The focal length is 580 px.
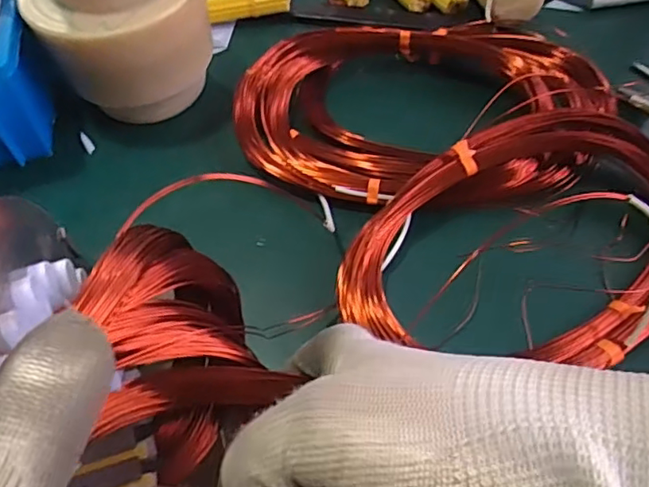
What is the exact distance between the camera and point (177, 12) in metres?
0.352

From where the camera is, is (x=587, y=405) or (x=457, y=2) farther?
(x=457, y=2)

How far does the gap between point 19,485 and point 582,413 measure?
101mm

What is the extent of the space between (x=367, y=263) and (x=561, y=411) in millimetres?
204

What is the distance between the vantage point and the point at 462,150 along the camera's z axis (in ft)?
1.104

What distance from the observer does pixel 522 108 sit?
375 millimetres

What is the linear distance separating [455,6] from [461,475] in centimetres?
42.1

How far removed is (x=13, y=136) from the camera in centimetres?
37.4

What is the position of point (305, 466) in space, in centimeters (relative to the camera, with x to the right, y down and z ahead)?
(-0.4, 4.7, 12.3)

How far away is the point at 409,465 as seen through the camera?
0.377ft

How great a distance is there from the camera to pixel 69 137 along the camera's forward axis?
16.13 inches

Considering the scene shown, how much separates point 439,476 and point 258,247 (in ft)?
0.825

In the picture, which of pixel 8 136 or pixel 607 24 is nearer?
pixel 8 136

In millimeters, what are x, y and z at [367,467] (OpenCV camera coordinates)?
(8, 45, 116)

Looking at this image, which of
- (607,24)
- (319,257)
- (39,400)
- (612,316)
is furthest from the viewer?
(607,24)

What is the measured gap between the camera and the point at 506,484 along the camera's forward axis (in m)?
0.112

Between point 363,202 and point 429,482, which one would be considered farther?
point 363,202

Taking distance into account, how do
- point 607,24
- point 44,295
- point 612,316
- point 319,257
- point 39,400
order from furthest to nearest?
point 607,24 > point 319,257 > point 612,316 > point 44,295 > point 39,400

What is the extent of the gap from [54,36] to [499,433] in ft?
1.099

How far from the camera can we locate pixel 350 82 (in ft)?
1.403

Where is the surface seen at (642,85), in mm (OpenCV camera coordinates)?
(213, -106, 392)

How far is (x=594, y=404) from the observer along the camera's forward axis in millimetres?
115

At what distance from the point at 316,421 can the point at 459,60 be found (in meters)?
0.358
